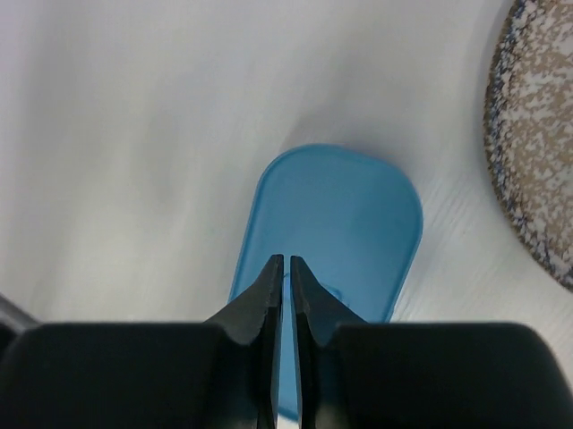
Which object has the greater depth, the point at (x=150, y=197) or the point at (x=523, y=252)? Answer in JSON.
Answer: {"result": "point at (x=150, y=197)"}
How do the point at (x=335, y=40) and the point at (x=117, y=298) compare, which is closer to the camera? Answer in JSON.
Answer: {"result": "point at (x=335, y=40)"}
In this picture, how far from the camera is the point at (x=230, y=82)? (Unit: cm) Answer in JSON.
Answer: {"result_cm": 26.3}
Determine whether the point at (x=543, y=261) is positioned at a distance of less than 35cm from the camera. Answer in JSON.
Answer: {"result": true}
What distance separates the point at (x=85, y=248) from the camera? (Unit: cm) Answer in JSON.
Answer: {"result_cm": 33.7}
